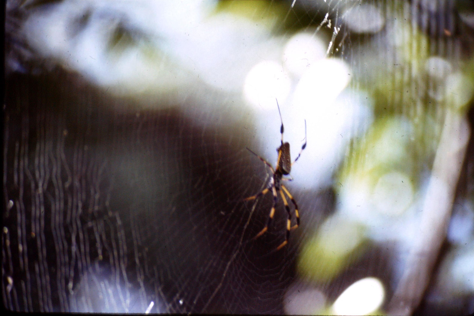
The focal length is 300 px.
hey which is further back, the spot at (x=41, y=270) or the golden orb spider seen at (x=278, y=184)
The golden orb spider seen at (x=278, y=184) is more distant.
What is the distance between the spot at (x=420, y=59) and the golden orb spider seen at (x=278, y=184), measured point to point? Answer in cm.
I get 13.1 cm.
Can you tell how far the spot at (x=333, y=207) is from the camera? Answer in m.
0.218 m from the camera.
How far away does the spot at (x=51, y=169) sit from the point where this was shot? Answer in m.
It's 0.150 m away.
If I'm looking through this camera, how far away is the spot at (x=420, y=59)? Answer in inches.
8.1 in, roughly.
